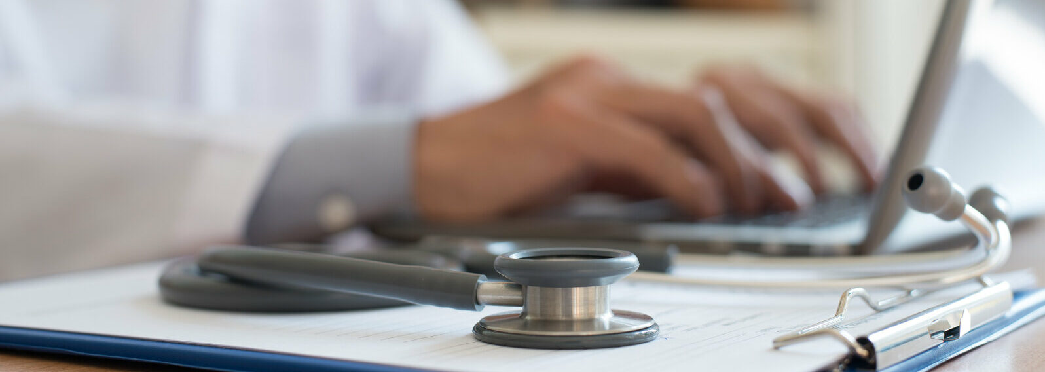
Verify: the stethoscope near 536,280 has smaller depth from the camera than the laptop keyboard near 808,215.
Yep.
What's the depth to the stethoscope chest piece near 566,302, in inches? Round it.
Around 12 in.
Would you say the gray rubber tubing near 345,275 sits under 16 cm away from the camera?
Nope.
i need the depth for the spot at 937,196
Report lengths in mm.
Around 336 mm.
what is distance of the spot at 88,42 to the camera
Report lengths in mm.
Around 831 mm.
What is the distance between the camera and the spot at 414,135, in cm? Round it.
Around 66 cm.
